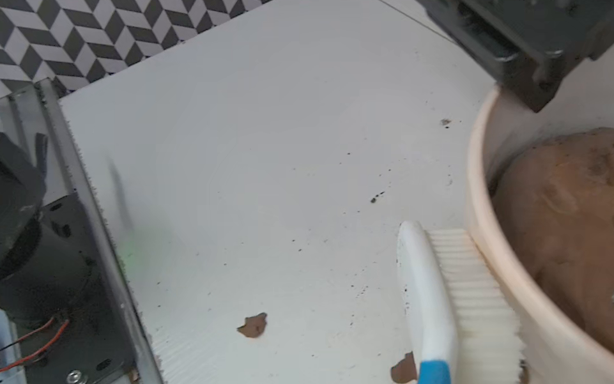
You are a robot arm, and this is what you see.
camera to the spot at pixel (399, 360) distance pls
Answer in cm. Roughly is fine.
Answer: 29 centimetres.
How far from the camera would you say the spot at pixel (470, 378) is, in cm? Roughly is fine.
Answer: 10 centimetres.
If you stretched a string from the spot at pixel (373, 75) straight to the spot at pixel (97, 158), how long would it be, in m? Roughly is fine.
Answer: 0.30 metres.
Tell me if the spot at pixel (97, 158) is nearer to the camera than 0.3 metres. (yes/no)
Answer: No.
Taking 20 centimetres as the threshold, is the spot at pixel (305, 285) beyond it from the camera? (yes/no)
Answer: Yes.
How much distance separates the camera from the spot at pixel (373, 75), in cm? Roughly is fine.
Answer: 48 centimetres.
